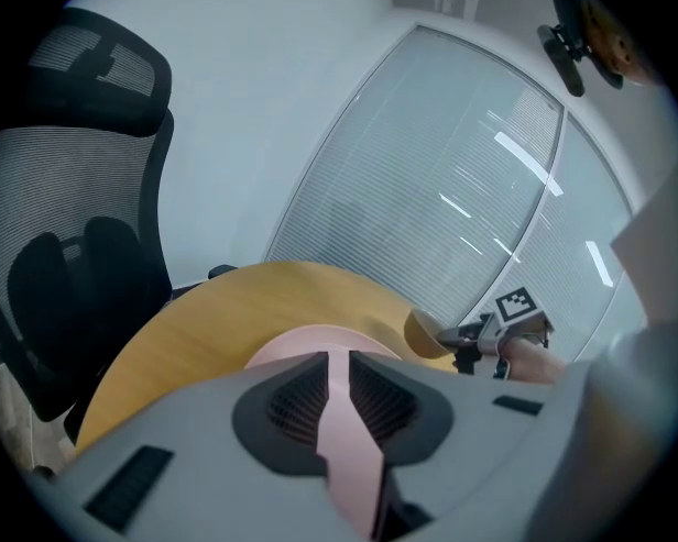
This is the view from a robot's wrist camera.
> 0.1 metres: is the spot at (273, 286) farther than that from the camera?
yes
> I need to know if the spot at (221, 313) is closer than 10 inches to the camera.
yes
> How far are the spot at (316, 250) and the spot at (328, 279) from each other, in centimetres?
42.8 centimetres
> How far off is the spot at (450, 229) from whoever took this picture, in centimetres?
62.9 centimetres
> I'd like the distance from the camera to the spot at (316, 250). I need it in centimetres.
82.6 centimetres
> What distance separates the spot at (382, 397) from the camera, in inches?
2.9 inches
